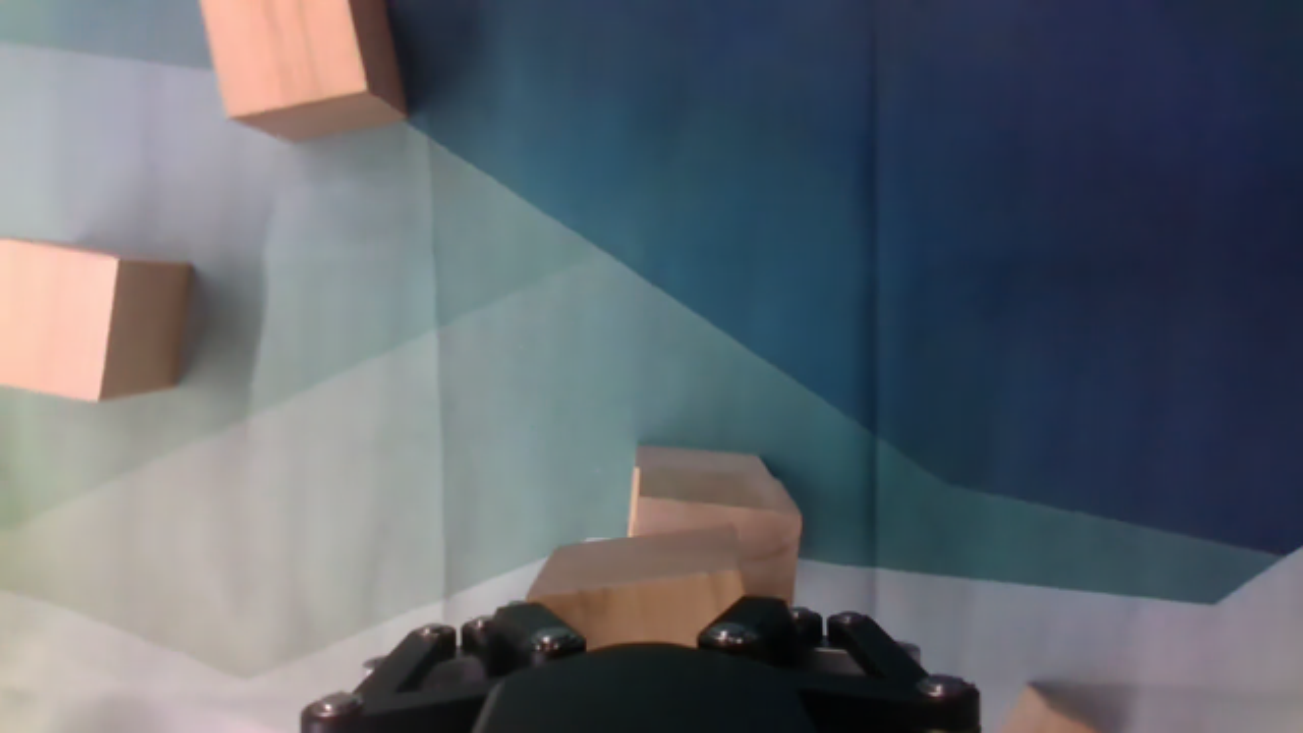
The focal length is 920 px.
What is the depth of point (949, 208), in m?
0.43
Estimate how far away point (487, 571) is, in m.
0.44
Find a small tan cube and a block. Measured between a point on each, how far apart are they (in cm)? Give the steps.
Small tan cube: at (703, 489), depth ≈ 34.3 cm
Block: at (92, 304), depth ≈ 37.5 cm
Gap across the image ≈ 25.6 cm
Depth gap = 37.5 - 34.3 = 3.2 cm
Total distance = sqrt(gap across the image^2 + depth gap^2) = sqrt(25.6^2 + 3.2^2) = 25.8 cm
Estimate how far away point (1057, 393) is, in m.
0.43
